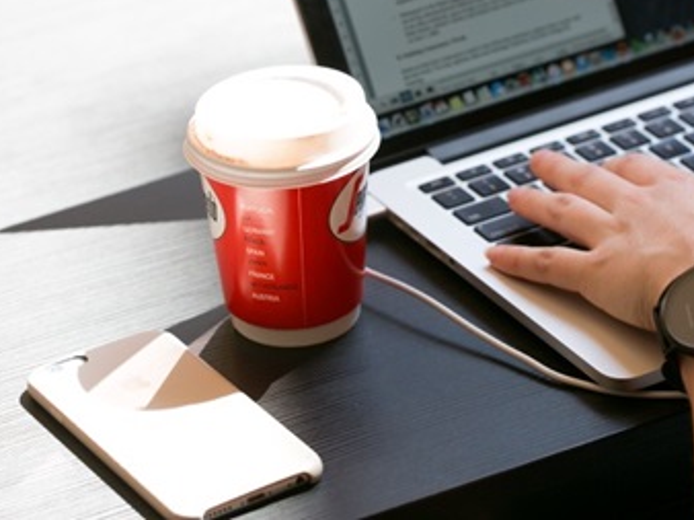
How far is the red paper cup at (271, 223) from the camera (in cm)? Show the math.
Opposite edges: (281, 65), (281, 346)
Real size ≈ 11.6 cm
Apparent size = 346 − 65 = 281 px
Focal length ≈ 3340 px
Distance = focal length × real size ÷ apparent size = 3340 × 11.6 ÷ 281 = 137.9 cm
